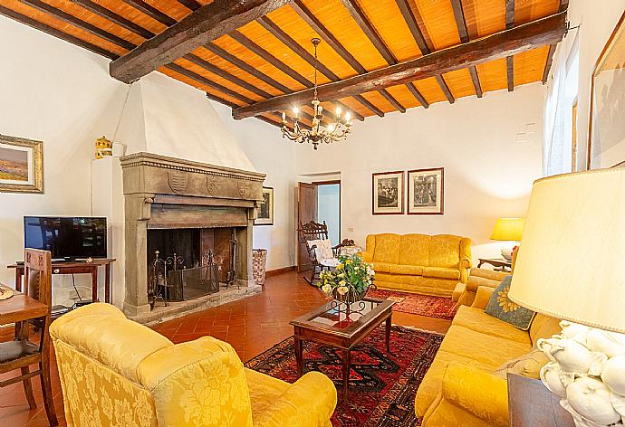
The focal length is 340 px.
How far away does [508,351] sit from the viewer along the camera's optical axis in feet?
7.44

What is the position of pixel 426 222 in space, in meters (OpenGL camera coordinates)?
(2.25, -0.19, -6.70)

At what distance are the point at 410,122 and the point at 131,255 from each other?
5.53 metres

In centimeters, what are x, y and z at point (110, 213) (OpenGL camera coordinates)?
(-265, 1, -443)

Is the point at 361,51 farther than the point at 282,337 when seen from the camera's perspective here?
Yes

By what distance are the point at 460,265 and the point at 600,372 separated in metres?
5.06

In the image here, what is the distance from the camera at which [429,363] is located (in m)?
2.98

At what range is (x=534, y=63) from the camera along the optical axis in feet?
16.0

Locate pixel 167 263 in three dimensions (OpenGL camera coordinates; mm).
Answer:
(-2139, -740, -4988)

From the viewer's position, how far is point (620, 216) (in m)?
0.64

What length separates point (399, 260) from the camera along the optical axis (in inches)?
242

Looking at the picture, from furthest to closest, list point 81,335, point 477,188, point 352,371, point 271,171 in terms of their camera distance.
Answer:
point 271,171, point 477,188, point 352,371, point 81,335

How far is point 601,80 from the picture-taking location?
1.96 metres

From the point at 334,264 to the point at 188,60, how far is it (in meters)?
4.19

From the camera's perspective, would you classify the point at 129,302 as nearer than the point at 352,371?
No

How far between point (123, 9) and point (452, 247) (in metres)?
5.58

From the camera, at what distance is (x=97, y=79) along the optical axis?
4.58 metres

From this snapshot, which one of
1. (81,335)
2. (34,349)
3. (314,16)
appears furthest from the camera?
(314,16)

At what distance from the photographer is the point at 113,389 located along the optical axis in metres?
1.08

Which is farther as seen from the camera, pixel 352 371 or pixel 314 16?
pixel 314 16

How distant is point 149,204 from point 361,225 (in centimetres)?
455

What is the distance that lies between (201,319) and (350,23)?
400cm

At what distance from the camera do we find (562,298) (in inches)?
28.3
